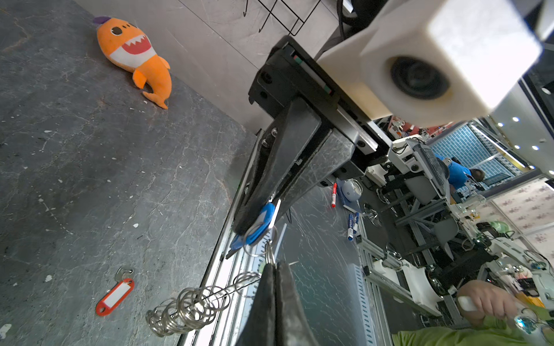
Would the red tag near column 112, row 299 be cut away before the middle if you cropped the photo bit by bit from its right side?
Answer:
no
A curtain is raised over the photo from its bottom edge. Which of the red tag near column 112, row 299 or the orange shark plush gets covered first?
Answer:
the red tag
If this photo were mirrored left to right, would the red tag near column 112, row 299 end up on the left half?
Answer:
no
